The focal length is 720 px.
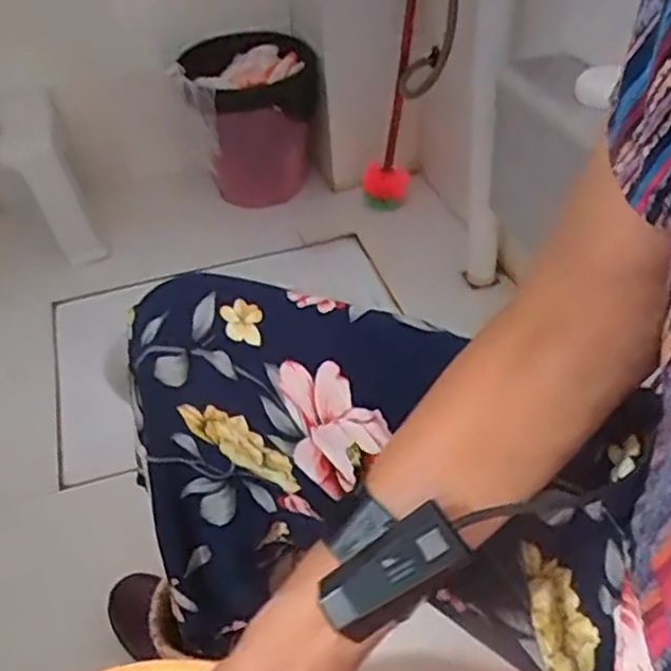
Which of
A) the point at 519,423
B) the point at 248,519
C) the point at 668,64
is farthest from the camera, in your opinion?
the point at 248,519

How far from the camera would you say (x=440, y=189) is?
1339 millimetres

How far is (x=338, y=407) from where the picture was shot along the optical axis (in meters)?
0.450

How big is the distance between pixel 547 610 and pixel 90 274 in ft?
3.870

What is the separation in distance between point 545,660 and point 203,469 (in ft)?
0.830

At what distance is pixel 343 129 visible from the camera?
1.549 meters

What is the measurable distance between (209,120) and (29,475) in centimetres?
85.4

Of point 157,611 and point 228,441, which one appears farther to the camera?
point 157,611

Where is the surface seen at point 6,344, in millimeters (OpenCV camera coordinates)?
(-627, 17, 1377)

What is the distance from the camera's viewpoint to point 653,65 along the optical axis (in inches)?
10.13

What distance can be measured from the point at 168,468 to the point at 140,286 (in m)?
0.949

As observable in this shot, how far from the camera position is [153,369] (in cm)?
48.2

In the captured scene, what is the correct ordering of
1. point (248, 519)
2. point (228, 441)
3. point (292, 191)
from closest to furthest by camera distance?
point (228, 441)
point (248, 519)
point (292, 191)

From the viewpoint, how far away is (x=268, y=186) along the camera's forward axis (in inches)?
59.64

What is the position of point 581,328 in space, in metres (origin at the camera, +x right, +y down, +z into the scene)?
(0.116, -0.003, 0.343)

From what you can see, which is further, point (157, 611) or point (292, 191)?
point (292, 191)

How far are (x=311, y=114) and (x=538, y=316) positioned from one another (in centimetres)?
119.8

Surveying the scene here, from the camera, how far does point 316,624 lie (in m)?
0.365

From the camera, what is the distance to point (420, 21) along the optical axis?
1.306 meters

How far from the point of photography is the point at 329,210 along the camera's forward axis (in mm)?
1614

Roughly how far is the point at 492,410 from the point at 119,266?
1192 millimetres

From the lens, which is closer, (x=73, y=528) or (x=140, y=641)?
(x=140, y=641)

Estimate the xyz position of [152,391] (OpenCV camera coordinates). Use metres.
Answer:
(-0.124, 0.038, 0.490)
